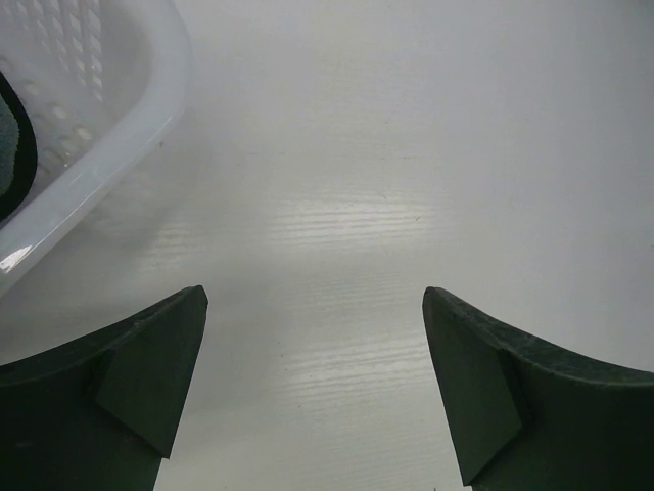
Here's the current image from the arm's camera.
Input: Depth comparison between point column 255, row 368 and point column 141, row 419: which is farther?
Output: point column 255, row 368
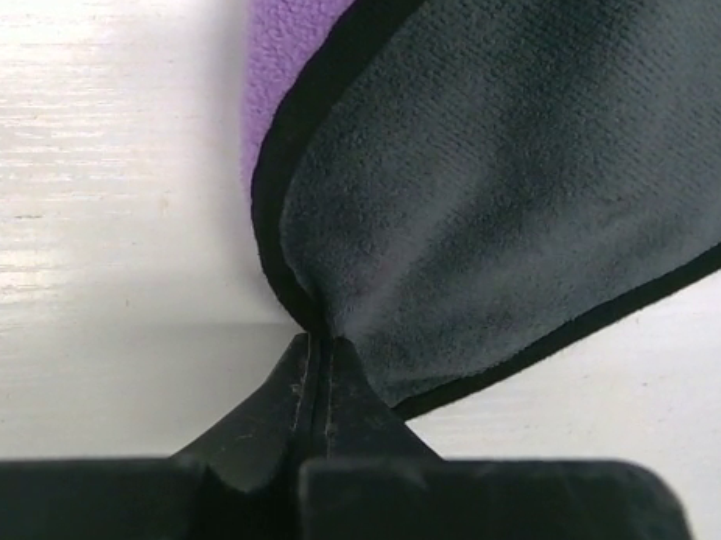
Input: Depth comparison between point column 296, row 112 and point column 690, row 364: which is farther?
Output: point column 690, row 364
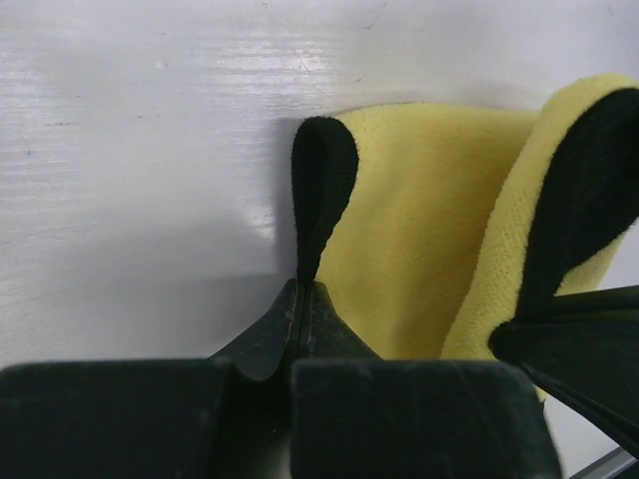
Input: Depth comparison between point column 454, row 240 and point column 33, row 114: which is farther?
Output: point column 454, row 240
